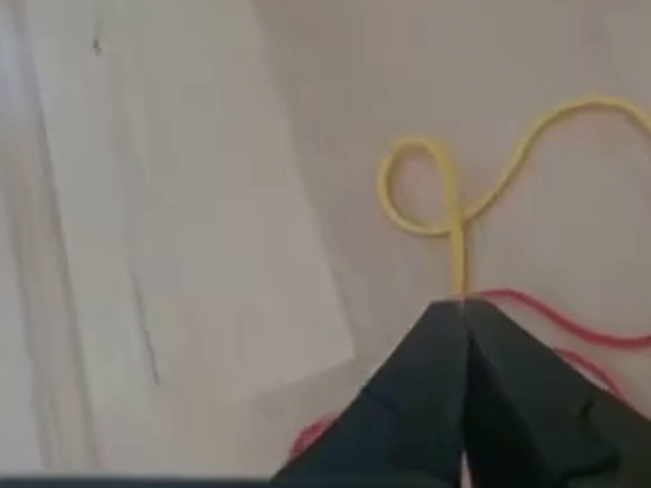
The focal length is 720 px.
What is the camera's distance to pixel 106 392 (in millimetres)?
235

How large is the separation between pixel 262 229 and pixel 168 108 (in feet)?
0.196

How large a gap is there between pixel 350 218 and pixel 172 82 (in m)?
0.086

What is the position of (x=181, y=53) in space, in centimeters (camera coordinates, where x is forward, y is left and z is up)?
(24.9, 4.9, 6.5)

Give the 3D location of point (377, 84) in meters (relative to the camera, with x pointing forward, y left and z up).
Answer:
(0.211, -0.016, 0.047)

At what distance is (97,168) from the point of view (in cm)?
25.6

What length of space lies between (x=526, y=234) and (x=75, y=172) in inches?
6.34

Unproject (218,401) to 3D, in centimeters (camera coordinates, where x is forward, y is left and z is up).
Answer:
(21.5, 3.1, -4.6)

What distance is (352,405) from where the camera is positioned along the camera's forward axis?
0.072 m

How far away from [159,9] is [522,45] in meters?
0.133

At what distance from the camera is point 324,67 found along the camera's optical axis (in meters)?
0.221

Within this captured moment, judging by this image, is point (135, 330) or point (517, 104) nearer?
point (517, 104)

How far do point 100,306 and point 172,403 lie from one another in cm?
4.4

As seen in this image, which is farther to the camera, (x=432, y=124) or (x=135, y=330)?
(x=135, y=330)

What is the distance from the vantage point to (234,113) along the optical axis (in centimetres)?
23.3

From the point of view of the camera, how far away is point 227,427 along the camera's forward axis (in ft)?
0.697

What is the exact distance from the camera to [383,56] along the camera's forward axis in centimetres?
21.2

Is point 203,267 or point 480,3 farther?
point 203,267

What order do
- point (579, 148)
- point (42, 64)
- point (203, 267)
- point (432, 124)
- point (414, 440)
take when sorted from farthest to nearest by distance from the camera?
point (42, 64)
point (203, 267)
point (432, 124)
point (579, 148)
point (414, 440)

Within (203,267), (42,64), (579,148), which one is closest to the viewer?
(579,148)

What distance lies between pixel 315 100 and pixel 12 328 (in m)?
0.134

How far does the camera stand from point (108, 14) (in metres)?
0.268

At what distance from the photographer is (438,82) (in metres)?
0.203
